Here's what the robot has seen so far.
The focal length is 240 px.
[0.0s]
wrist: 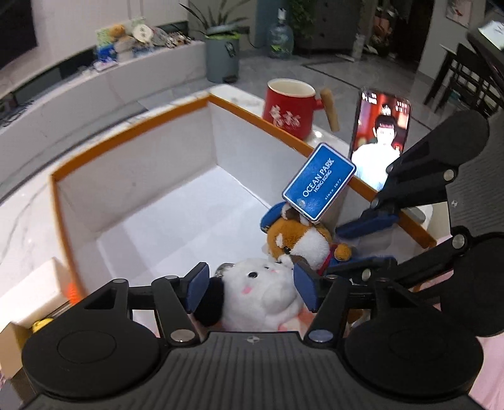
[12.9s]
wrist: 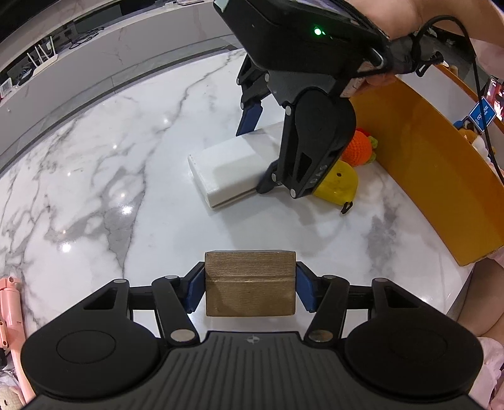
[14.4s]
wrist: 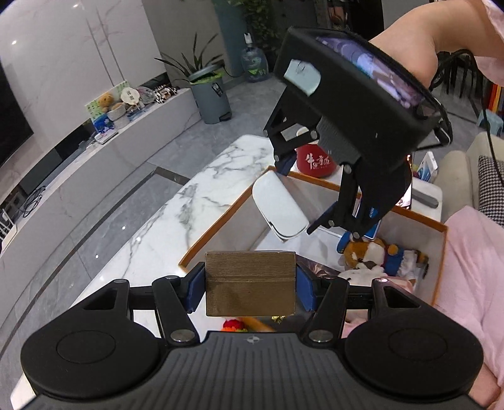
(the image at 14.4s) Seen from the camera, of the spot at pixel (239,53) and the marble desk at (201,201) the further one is the spot at pixel (239,53).
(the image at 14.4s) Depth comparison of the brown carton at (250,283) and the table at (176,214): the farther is the table.
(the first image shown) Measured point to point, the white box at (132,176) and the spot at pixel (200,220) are 9.9 cm apart.
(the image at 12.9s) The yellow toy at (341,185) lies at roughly 23.8 cm from the camera.
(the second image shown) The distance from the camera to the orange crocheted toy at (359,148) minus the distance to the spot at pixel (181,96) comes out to -10.0 cm.
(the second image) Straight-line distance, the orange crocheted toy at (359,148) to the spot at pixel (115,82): 150.8 cm.
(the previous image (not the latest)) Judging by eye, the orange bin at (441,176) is 20.1 cm from the camera.
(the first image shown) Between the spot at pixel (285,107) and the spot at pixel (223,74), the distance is 155.7 cm.
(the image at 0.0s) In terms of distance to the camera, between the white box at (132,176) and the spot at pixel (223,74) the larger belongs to the spot at pixel (223,74).
